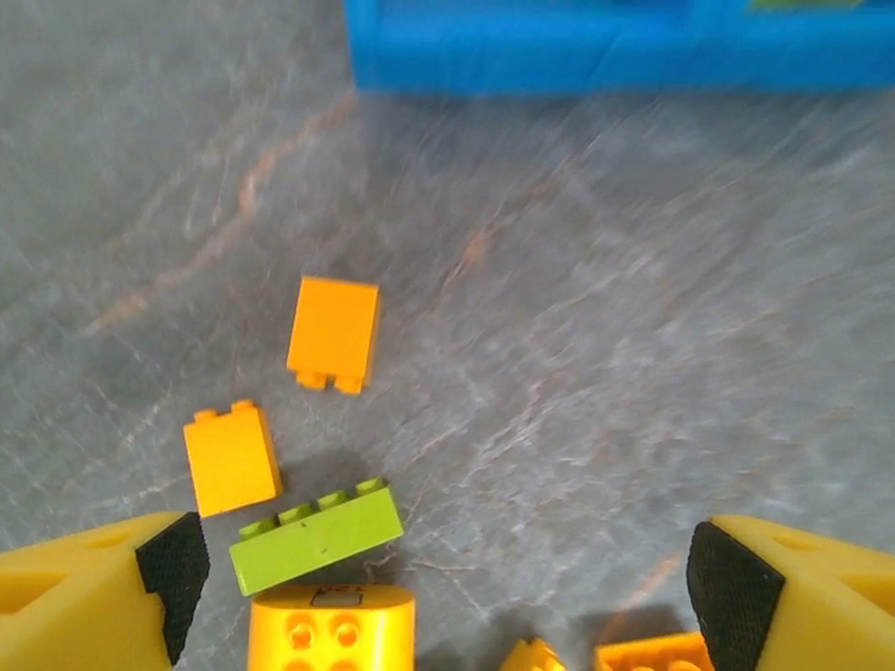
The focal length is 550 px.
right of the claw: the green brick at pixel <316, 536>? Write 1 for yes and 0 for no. 0
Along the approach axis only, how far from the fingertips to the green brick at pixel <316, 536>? approx. 8.4 cm
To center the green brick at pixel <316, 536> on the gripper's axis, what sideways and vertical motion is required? 4.9 cm to the left, 8.6 cm down
